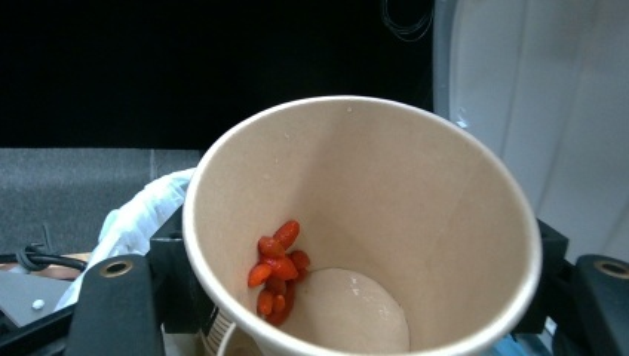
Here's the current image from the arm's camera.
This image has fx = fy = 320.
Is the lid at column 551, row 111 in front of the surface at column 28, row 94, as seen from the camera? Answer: yes
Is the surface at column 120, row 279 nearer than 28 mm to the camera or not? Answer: no
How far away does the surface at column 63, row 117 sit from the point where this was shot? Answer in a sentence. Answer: From the lens, the surface at column 63, row 117 is about 121.5 cm away.
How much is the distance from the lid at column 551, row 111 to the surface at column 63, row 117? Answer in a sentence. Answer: Taking depth into account, the lid at column 551, row 111 and the surface at column 63, row 117 are 152.3 cm apart.
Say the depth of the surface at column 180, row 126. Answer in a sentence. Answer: The z-distance from the camera to the surface at column 180, row 126 is 131.8 cm.
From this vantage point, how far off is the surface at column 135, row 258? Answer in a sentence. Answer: From the lens, the surface at column 135, row 258 is about 6.8 cm away.
